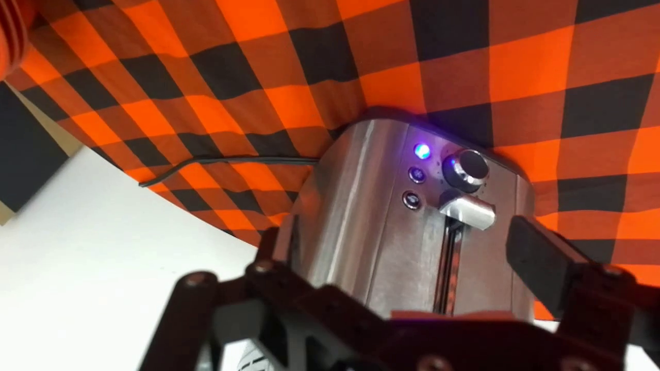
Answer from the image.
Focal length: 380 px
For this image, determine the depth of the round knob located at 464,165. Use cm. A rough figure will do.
Approx. 21 cm.

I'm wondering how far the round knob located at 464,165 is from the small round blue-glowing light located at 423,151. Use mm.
Approx. 25 mm.

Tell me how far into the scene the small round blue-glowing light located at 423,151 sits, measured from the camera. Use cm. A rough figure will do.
Approx. 22 cm.

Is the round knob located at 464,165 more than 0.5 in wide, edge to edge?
Yes.

